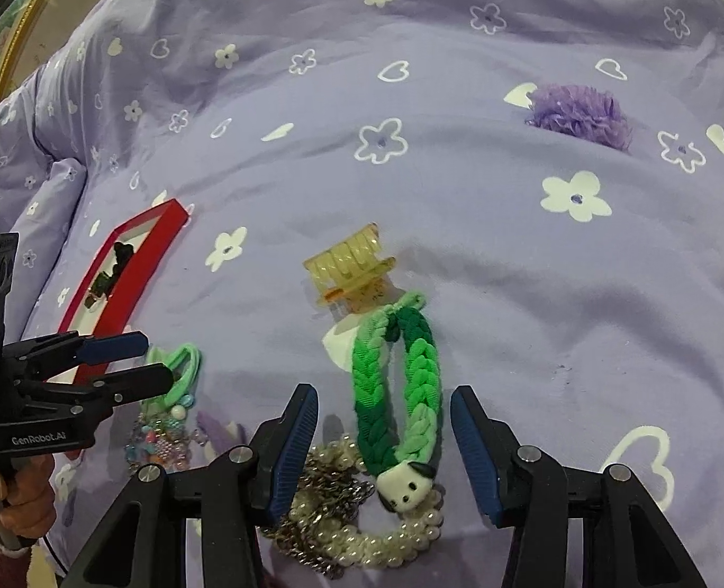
Comparing the point at (399, 126) and the point at (441, 224), the more distant object is the point at (399, 126).
In camera coordinates, the point at (238, 287) has a depth of 21.2 centimeters.
The distance from the camera to the point at (349, 548) is 9.4 centimeters.
From the lens, the point at (438, 370) is about 12.4 centimeters away.
From the viewpoint of this photo, the point at (360, 383) is 12.4 centimeters away.
From the look of it, the point at (555, 489) is 5.6 centimeters from the camera.
